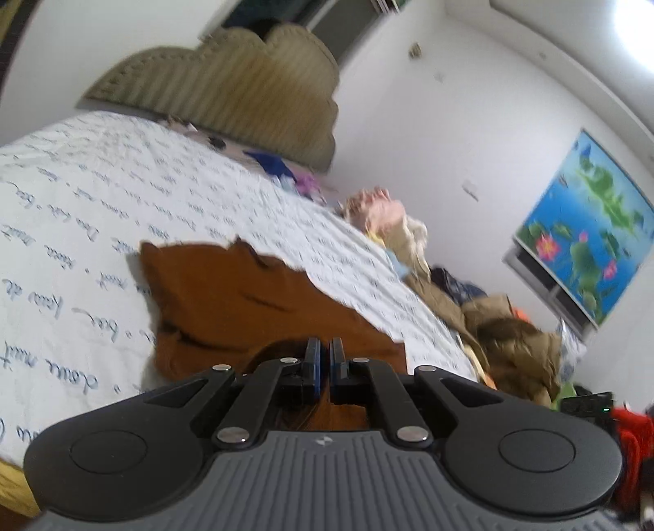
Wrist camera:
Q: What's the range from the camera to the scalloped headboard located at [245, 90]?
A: 1.361 meters.
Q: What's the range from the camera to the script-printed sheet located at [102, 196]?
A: 0.348 meters.
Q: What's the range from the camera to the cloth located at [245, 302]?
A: 0.400 meters.
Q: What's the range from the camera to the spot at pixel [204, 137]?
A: 1.185 meters.
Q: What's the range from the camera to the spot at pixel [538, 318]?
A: 2.146 meters.
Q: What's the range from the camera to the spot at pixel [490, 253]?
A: 2.291 meters.
